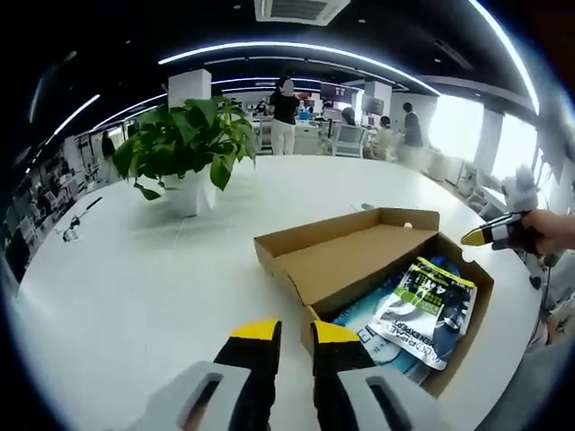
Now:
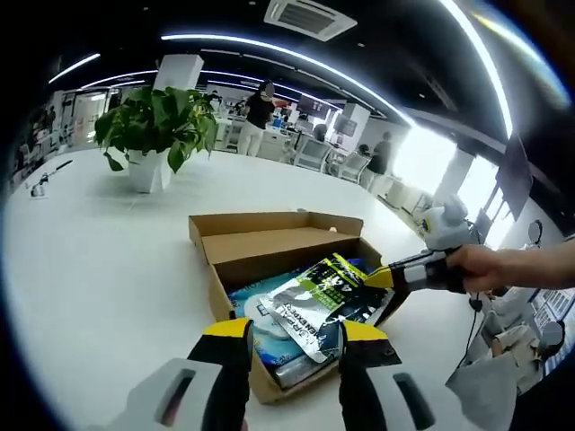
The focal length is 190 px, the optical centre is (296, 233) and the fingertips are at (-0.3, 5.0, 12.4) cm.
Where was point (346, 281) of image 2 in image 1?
[437, 282]
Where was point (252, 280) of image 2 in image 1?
[347, 305]
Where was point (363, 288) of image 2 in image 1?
[453, 286]
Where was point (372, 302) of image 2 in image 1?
[464, 296]
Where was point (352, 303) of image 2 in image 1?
[450, 302]
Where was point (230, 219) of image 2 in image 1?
[299, 233]
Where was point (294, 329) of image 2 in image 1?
[410, 344]
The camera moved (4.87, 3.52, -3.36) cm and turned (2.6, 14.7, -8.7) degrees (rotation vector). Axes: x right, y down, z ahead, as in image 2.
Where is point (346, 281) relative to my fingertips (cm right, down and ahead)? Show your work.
In image 1: (437, 282)
Lens distortion: too large to triangulate
Depth by eye ≈ 27.8 cm
Right of the camera ≈ 7.7 cm
Down from the camera ≈ 7.4 cm
Offset = (right, down, depth) − fingertips = (7.7, 7.4, 27.8) − (-0.3, 5.0, 12.4) = (8.0, 2.4, 15.4) cm
Between the fingers? no
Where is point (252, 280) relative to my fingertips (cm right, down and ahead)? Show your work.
In image 1: (347, 305)
Lens distortion: too large to triangulate
Depth by eye ≈ 24.9 cm
Right of the camera ≈ -5.9 cm
Down from the camera ≈ 6.5 cm
Offset = (right, down, depth) − fingertips = (-5.9, 6.5, 24.9) − (-0.3, 5.0, 12.4) = (-5.6, 1.5, 12.5) cm
Between the fingers? no
